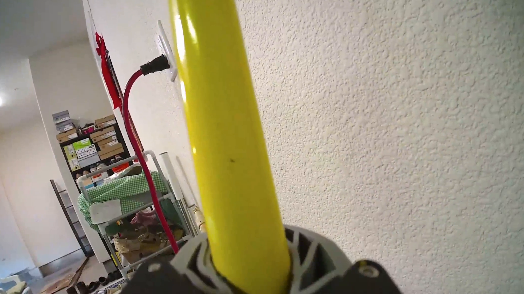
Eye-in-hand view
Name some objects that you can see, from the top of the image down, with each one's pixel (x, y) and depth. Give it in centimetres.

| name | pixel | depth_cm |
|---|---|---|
| white wall outlet | [163, 45] | 48.6 |
| cardboard shoe box | [102, 123] | 281.7 |
| red power cord | [138, 150] | 46.8 |
| green checkered cloth | [124, 189] | 81.5 |

